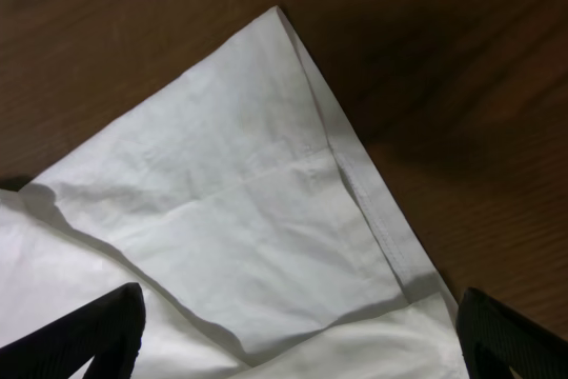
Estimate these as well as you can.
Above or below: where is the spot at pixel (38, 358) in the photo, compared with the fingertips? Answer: The spot at pixel (38, 358) appears below the fingertips in the photo.
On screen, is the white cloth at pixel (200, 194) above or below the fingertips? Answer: In the shot, the white cloth at pixel (200, 194) is above the fingertips.
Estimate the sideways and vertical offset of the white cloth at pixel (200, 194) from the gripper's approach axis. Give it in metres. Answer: Move the gripper 0.074 metres left and 0.036 metres down.
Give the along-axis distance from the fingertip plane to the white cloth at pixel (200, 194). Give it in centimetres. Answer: Roughly 15.0 centimetres ahead of the tips.
